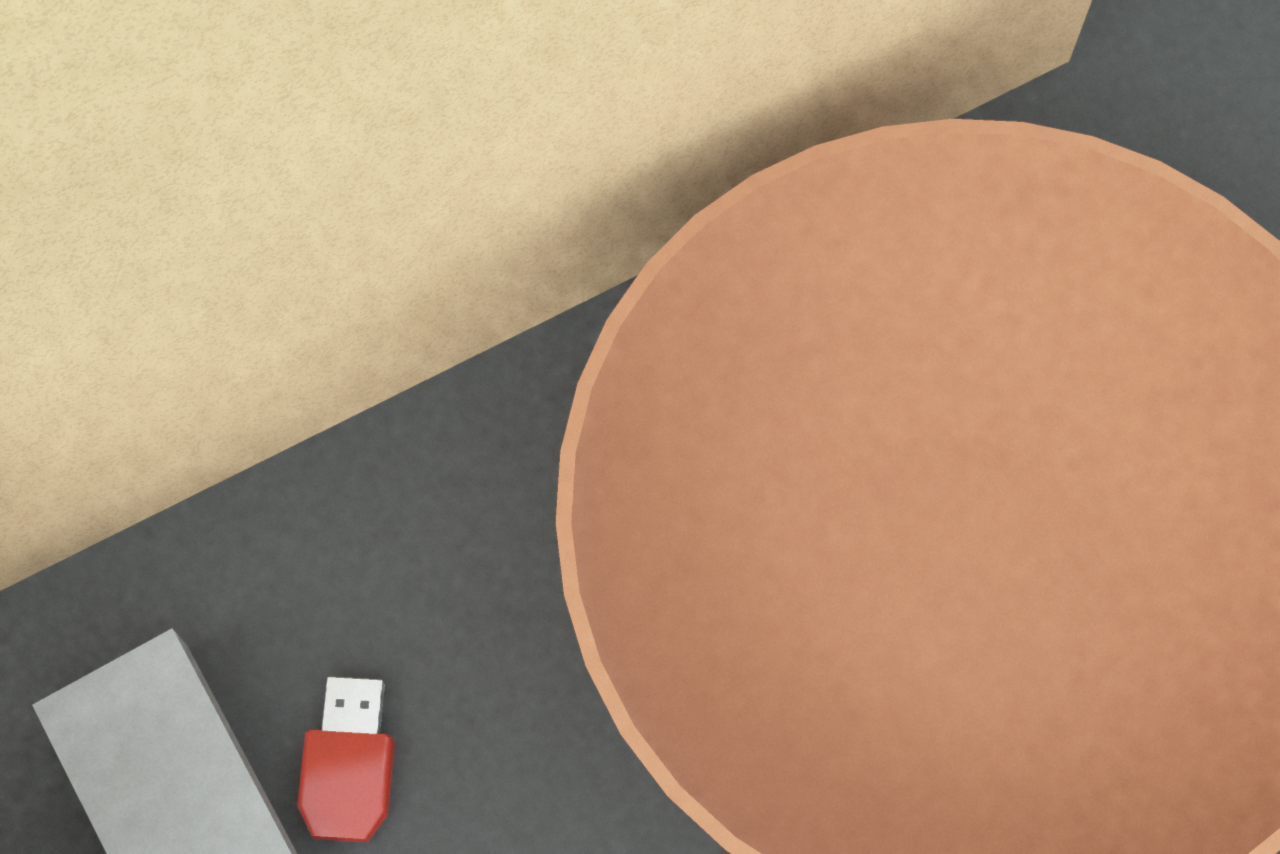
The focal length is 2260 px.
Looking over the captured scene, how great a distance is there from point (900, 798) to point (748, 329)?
10.5 centimetres

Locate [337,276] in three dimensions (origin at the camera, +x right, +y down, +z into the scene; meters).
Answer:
(-0.059, -0.029, 0.441)

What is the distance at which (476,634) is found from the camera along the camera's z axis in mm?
493

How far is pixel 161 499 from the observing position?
1.629ft

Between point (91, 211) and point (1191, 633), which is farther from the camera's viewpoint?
point (1191, 633)

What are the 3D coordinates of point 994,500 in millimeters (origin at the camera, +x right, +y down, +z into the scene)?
(78, 16, 499)

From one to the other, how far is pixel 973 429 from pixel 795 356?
0.044 metres

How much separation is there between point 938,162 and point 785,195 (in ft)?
0.111

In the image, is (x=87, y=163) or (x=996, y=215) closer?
(x=87, y=163)

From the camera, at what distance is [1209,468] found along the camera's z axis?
48.8cm

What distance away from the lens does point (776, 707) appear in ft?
1.575

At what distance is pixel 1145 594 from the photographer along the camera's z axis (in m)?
0.490

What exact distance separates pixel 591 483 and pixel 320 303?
6.5 cm

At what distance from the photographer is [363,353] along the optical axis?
1.578 feet

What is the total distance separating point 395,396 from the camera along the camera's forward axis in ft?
1.677

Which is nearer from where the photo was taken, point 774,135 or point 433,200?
point 433,200

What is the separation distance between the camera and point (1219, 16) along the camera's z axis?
542 mm
